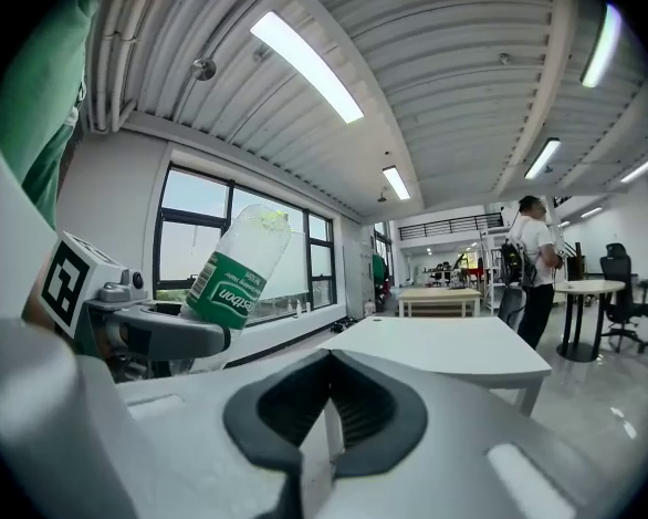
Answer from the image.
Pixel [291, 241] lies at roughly 3.122 metres from the camera.
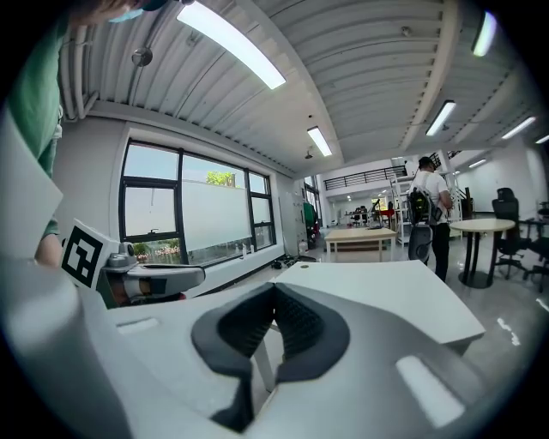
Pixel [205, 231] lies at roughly 2.179 metres from the camera.
